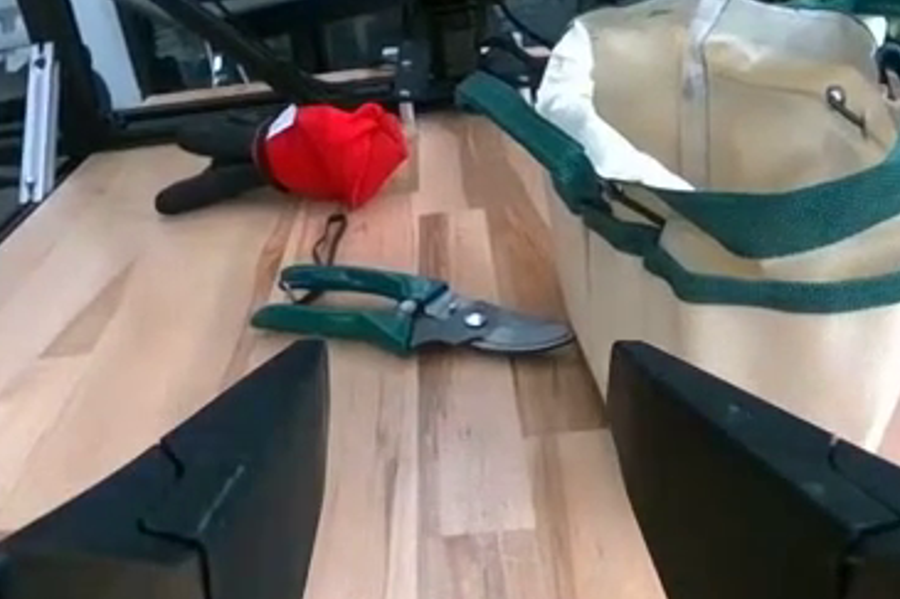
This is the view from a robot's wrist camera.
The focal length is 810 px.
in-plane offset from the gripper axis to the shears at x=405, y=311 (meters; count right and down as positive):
-0.012, 0.125
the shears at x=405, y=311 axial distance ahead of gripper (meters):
0.276
